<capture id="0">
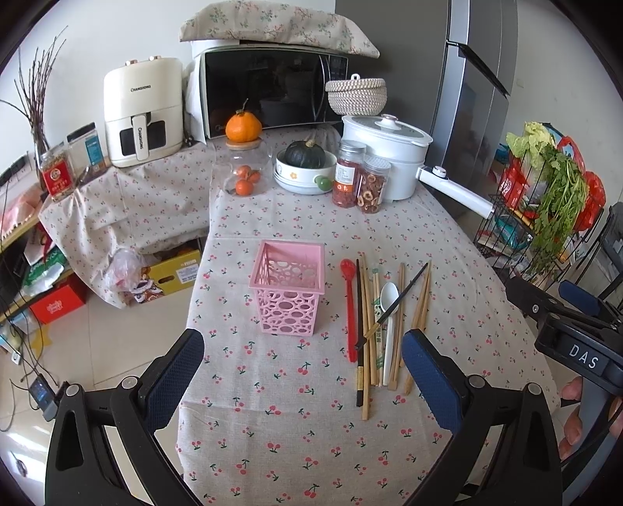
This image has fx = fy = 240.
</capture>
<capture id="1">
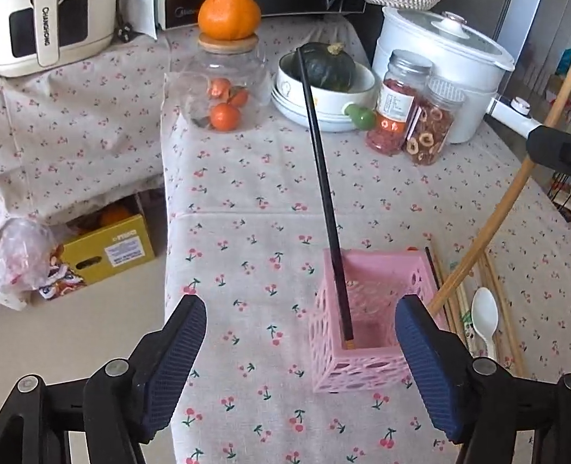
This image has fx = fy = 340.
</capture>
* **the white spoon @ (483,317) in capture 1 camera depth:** 298 millimeters
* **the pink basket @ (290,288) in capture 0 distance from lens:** 238 millimeters
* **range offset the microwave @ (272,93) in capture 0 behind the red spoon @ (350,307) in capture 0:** 194 millimeters
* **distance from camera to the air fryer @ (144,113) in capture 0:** 410 millimeters
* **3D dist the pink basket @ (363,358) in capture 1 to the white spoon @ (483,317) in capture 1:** 205 millimeters
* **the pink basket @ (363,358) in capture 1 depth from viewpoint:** 175 millimeters
